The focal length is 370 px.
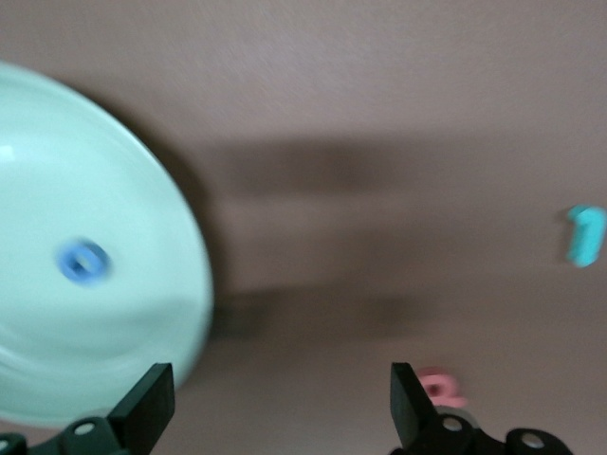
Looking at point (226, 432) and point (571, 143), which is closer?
point (571, 143)

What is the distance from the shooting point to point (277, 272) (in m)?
0.211

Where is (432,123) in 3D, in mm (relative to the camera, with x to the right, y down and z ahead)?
(64, -55, 185)

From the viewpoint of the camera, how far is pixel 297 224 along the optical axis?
0.664 ft

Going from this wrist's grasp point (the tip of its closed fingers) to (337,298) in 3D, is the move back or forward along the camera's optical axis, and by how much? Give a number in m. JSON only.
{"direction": "forward", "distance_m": 0.052}

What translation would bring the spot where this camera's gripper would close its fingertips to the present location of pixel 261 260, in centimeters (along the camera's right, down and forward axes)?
(-1.5, -4.6, 4.5)

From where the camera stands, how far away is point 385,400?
0.240 meters

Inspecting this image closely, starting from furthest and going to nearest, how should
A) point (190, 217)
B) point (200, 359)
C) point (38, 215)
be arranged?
point (200, 359), point (38, 215), point (190, 217)

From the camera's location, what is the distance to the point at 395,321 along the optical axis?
0.221 meters

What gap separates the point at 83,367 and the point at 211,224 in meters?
0.121

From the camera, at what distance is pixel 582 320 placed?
21.9cm

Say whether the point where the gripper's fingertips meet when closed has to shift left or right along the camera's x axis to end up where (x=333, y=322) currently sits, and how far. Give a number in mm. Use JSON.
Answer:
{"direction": "right", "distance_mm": 27}

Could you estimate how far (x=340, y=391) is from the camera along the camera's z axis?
0.238 m

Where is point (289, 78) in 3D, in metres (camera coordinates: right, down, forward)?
(-0.008, -0.075, 0.179)

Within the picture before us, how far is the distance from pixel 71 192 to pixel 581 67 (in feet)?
0.861

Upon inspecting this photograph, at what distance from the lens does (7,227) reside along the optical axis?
0.648ft

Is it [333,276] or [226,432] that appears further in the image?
[226,432]

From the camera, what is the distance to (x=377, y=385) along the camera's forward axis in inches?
9.29

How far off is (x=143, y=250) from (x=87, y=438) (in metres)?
0.114

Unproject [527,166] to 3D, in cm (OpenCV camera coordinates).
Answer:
(11.6, -3.4, 19.1)

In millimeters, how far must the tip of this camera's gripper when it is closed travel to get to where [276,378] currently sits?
78

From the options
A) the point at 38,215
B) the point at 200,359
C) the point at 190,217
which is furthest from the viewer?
the point at 200,359

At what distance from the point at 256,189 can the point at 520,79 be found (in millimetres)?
142

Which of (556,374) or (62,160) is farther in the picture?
(556,374)

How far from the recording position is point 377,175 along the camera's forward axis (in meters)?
0.194

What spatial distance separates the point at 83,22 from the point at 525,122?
221 mm

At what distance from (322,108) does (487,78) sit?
8.2 cm
